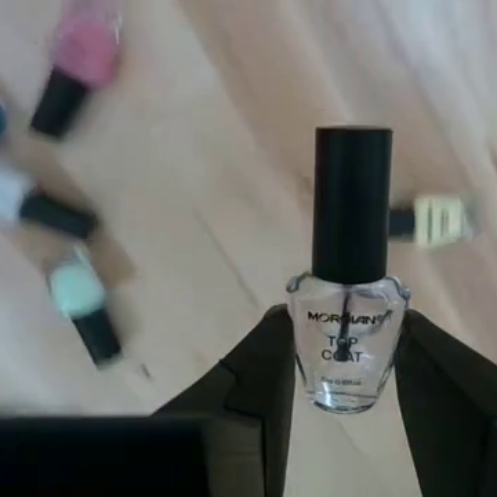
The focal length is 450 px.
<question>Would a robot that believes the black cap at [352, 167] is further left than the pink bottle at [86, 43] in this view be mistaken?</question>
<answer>Yes.</answer>
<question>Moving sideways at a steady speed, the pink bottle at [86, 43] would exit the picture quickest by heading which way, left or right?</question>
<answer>Left.</answer>
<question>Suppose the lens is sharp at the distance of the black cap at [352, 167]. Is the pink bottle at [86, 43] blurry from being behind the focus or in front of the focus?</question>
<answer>Behind the focus.</answer>
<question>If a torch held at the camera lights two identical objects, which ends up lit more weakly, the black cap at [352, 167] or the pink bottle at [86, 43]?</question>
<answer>The pink bottle.</answer>
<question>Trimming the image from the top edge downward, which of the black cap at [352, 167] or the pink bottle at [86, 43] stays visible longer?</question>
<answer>The black cap.</answer>
